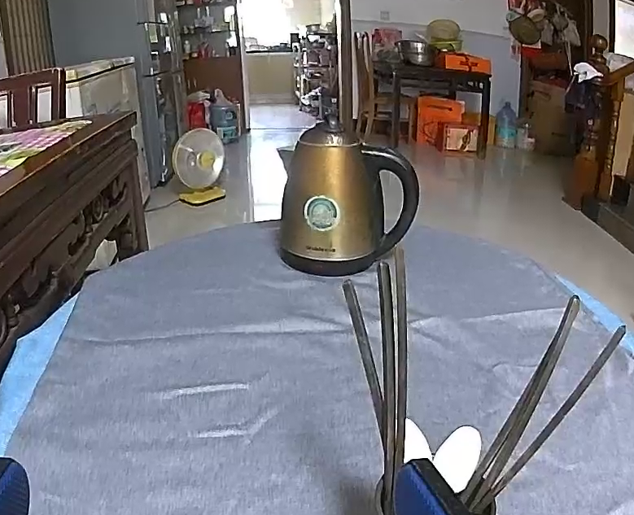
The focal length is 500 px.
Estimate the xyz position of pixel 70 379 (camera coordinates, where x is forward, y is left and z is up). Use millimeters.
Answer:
(499, 275, -135)

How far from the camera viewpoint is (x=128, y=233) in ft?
3.533

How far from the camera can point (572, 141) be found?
14.004 feet

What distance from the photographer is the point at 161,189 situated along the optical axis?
3.086 m

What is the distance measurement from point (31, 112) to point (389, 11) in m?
3.903

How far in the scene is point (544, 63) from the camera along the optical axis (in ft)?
14.967

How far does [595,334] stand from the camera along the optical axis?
64.4cm

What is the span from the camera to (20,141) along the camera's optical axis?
0.806 metres

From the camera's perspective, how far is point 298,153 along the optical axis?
2.407 feet

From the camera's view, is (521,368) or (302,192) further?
(302,192)

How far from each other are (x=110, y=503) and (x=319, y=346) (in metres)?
0.306

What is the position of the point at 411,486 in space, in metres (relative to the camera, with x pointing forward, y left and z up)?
(0.103, -0.023, -0.050)

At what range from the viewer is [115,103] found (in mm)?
2163

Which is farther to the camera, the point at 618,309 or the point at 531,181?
the point at 531,181

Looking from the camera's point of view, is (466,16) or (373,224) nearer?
(373,224)

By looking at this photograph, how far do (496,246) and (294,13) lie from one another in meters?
4.471

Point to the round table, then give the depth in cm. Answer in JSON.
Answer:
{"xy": [209, 421], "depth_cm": 46.6}

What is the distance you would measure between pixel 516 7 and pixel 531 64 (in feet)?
1.974
